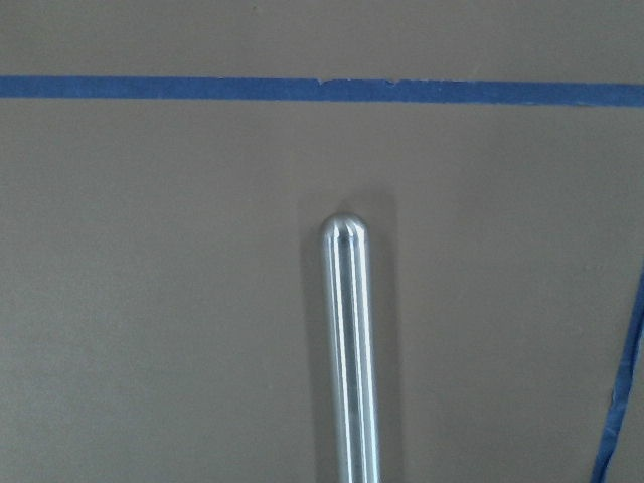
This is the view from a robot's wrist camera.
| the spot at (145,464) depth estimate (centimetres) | 28.6 |
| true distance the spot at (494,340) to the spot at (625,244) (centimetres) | 8.0 |
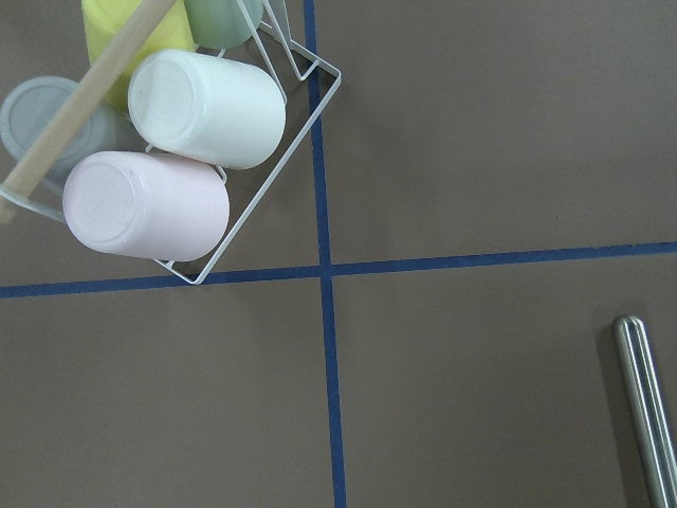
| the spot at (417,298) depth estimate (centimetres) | 42.5 |
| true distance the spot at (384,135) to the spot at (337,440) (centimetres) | 26.7 |
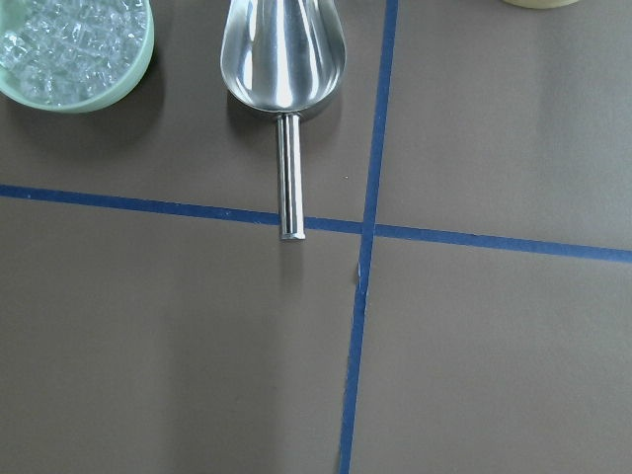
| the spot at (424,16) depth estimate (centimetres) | 39.2 |
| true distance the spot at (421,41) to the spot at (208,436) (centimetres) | 37.5 |
